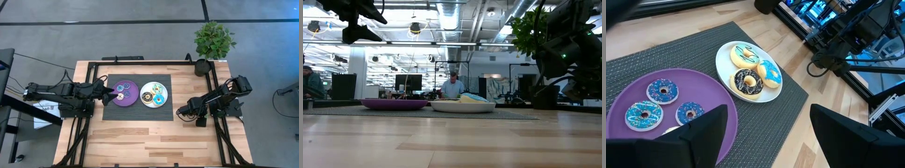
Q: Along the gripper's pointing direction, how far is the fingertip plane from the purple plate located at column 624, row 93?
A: ~11.5 centimetres
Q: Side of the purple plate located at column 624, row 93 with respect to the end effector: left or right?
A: Left
